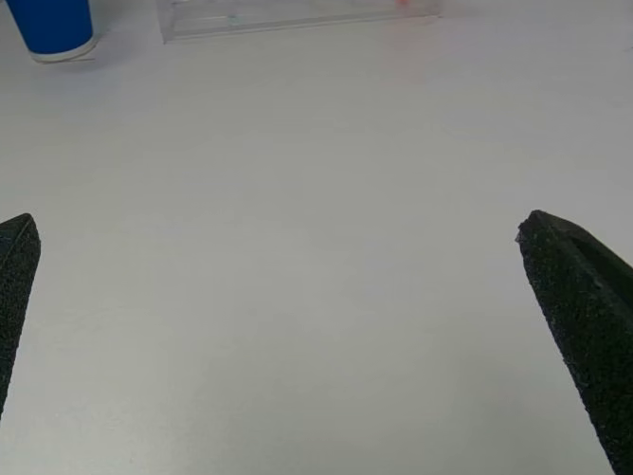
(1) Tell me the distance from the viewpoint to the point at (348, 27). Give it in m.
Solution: Its depth is about 0.526 metres.
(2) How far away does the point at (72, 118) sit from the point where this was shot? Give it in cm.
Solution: Estimated at 42.6 centimetres.
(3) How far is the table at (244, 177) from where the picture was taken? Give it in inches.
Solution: 14.3 inches.
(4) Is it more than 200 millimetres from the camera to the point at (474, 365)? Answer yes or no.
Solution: yes
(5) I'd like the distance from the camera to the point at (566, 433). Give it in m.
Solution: Somewhere near 0.235 metres.
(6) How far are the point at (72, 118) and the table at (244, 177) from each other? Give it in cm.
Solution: Roughly 15.6 centimetres in a straight line.
